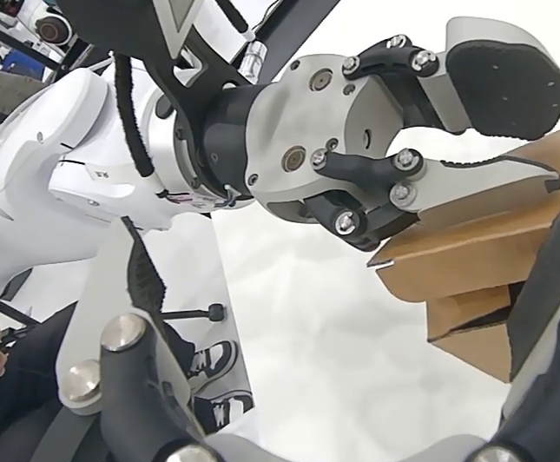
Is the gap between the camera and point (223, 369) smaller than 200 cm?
yes
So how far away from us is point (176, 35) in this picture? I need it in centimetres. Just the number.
13.3
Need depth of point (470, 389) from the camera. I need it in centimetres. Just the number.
24.1
